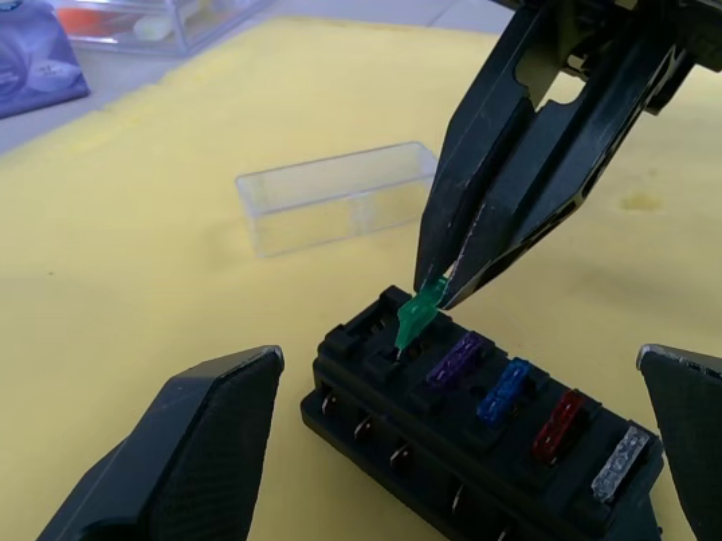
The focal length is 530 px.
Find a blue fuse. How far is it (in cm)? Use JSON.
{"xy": [495, 406], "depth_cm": 12.8}
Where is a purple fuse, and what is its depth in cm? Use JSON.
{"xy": [456, 363], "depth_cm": 13.5}
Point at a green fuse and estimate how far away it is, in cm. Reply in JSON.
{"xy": [418, 312], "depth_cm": 13.3}
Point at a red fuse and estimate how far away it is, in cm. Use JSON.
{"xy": [549, 443], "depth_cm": 12.1}
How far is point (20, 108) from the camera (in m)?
0.37
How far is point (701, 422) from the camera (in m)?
0.08
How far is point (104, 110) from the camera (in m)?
0.35
